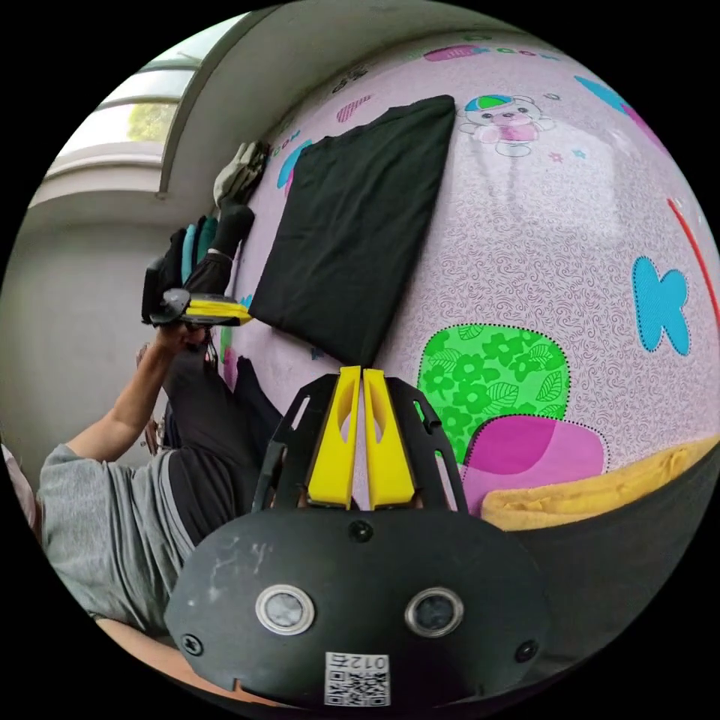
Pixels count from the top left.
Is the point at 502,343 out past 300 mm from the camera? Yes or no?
No.
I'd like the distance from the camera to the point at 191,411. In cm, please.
About 42.0 cm.
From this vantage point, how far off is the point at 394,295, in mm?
About 217 mm.
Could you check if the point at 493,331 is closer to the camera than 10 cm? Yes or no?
No.
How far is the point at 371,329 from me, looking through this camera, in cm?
About 23.0 cm.
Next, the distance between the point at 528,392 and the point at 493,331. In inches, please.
About 2.5 in.
